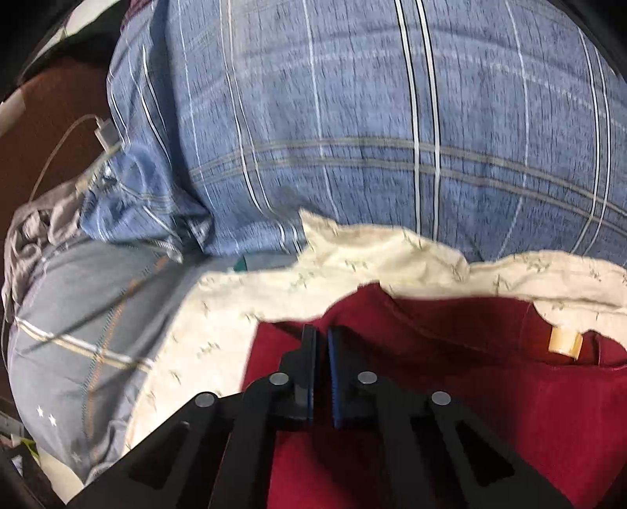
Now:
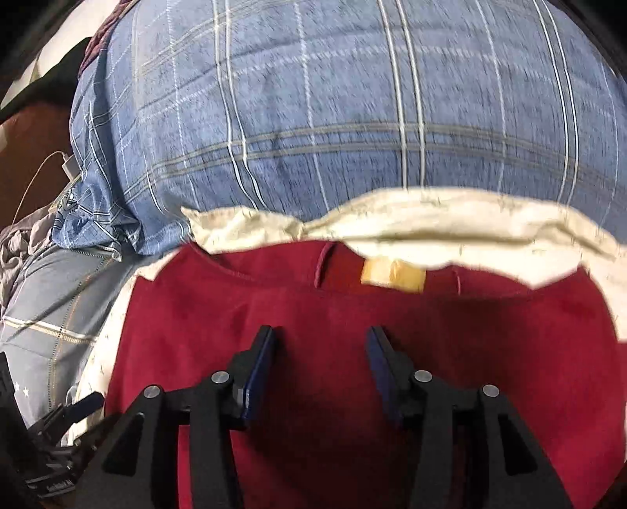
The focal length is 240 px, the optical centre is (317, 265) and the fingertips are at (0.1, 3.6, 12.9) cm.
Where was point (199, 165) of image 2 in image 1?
[352, 160]
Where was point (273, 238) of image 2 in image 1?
[438, 276]
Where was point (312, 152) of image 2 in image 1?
[521, 194]
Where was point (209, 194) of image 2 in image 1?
[356, 202]
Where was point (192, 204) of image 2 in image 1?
[330, 212]
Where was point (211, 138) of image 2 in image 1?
[384, 128]
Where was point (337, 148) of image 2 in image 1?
[543, 198]
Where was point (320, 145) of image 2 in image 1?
[529, 189]
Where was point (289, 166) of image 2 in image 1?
[489, 200]
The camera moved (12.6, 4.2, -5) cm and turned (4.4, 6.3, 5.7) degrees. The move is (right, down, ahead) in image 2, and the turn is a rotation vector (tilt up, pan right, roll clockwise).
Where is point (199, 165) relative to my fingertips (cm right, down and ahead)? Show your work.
In image 1: (352, 160)
Lens distortion: too large to triangulate
Depth by eye ≈ 21.9 cm
Right of the camera ≈ -12.6 cm
Down from the camera ≈ -10.7 cm
From the fingertips = (right, down, depth) − fingertips = (-12.6, -10.7, 21.9) − (0.1, 3.6, 12.9) = (-12.7, -14.3, 9.0) cm
Between the fingers? no
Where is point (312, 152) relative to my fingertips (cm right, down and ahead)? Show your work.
In image 1: (521, 194)
Lens distortion: too large to triangulate
Depth by eye ≈ 18.6 cm
Right of the camera ≈ -0.4 cm
Down from the camera ≈ -9.6 cm
From the fingertips = (right, down, depth) − fingertips = (-0.4, -9.6, 18.6) − (0.1, 3.6, 12.9) = (-0.5, -13.2, 5.7) cm
Between the fingers? no
